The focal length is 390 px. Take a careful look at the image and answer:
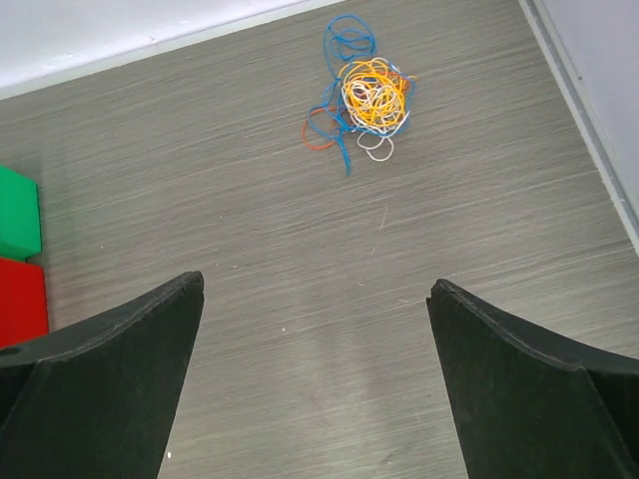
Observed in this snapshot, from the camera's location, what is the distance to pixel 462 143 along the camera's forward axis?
45.1 centimetres

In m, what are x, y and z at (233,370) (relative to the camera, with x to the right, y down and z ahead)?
(-0.093, 0.140, 0.415)

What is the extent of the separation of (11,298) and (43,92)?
318mm

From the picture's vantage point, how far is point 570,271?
0.397 m

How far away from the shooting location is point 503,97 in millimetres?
459

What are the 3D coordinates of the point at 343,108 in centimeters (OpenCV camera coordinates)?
(2.8, -16.1, 48.1)

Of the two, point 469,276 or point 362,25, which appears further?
point 362,25

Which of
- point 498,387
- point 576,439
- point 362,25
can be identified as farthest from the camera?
point 362,25

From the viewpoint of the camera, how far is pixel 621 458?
5.9 cm

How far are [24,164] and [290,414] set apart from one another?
1.587 ft

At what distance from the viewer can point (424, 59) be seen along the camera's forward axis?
0.488 m

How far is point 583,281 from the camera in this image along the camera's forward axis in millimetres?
393

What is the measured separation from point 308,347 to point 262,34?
0.419 m

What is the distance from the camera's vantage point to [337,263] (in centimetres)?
43.1

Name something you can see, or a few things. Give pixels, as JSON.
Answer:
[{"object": "cables", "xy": [364, 95]}]

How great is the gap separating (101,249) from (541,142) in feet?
1.752

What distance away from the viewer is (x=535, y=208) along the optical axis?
1.377 ft

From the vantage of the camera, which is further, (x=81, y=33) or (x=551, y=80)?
(x=81, y=33)
